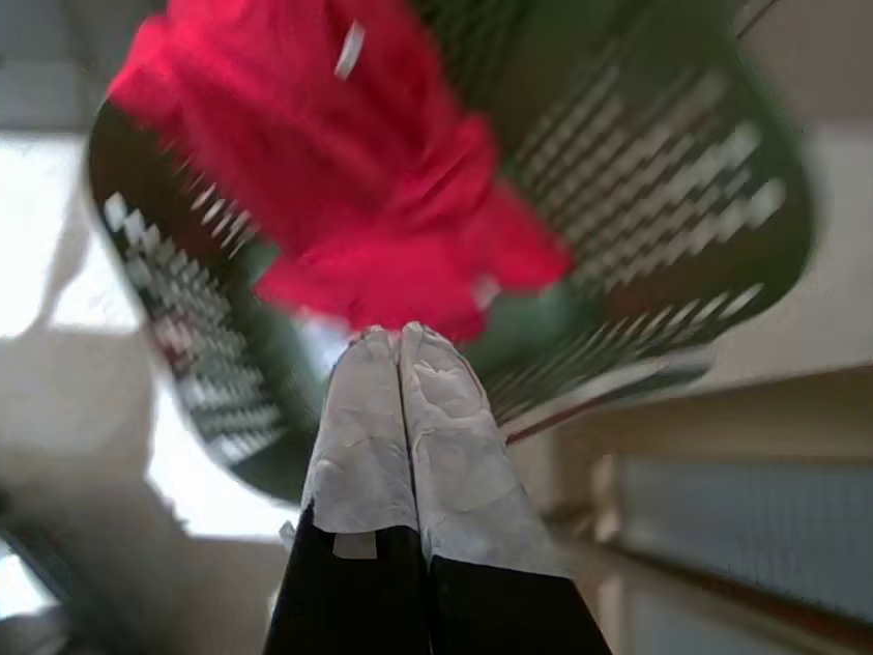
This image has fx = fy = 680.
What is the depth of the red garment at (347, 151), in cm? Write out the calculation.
Actual span ≈ 17.3 cm
Edges: (255, 221), (443, 80)
Apparent span = √((443 - 255)² + (221 - 80)²) = 235 px
Distance from the camera = focal length × actual span / apparent span = 680 × 17.3 / 235 = 50.1 cm
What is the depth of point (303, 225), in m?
0.576
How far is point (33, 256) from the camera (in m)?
0.687
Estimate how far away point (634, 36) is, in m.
0.459
